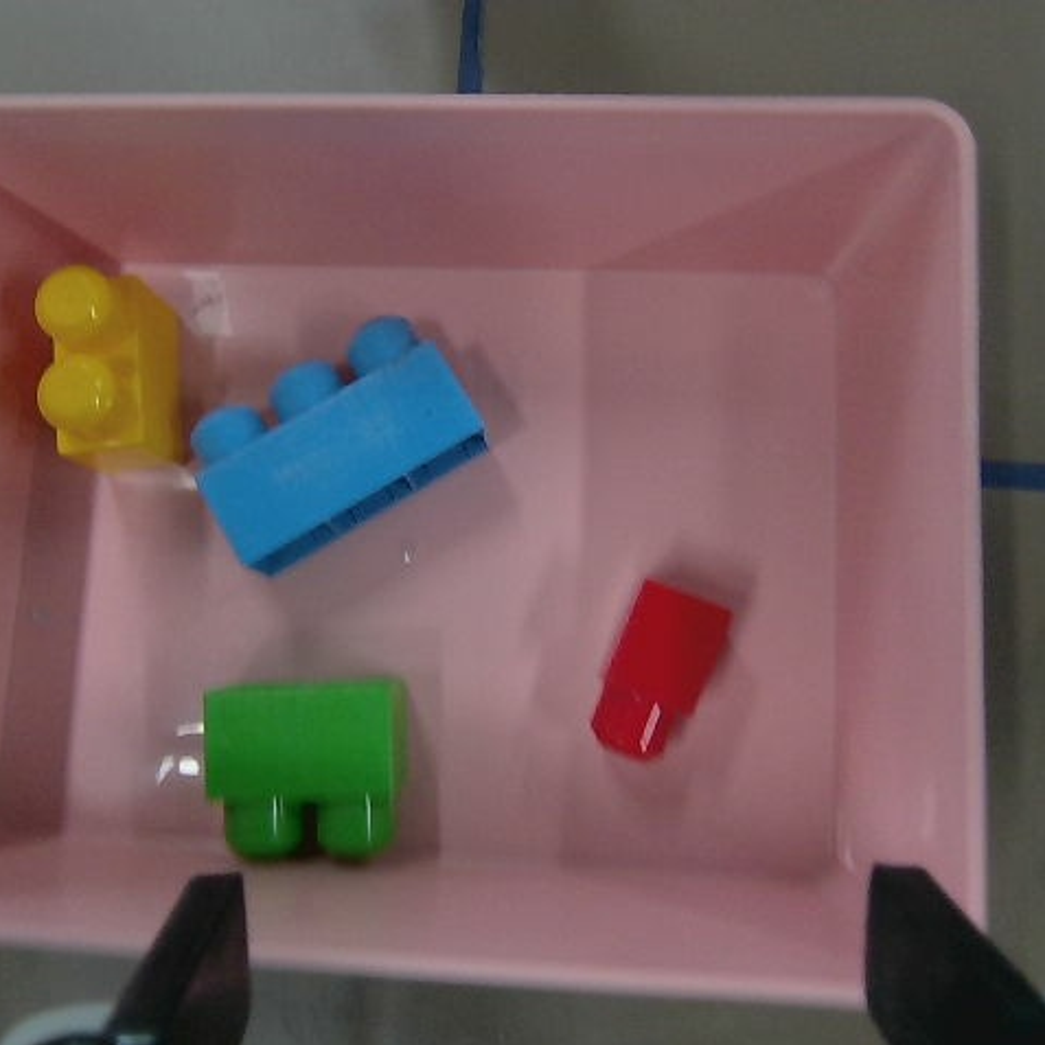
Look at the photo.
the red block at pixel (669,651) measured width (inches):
1.3
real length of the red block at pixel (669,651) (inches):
2.4
